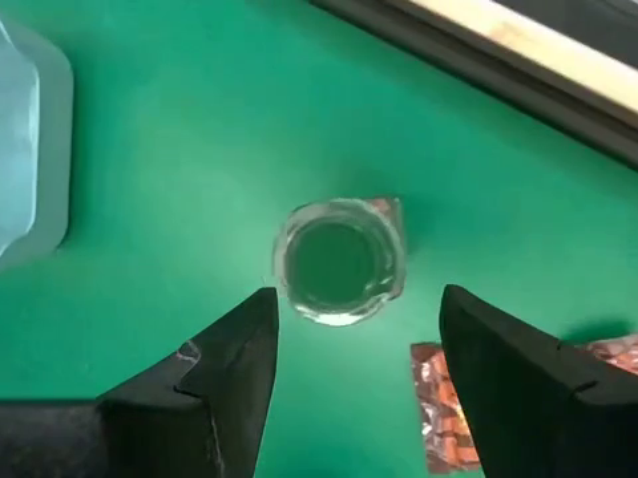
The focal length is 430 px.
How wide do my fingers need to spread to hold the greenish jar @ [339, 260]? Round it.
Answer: 2 in
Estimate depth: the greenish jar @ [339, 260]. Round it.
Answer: 6 in
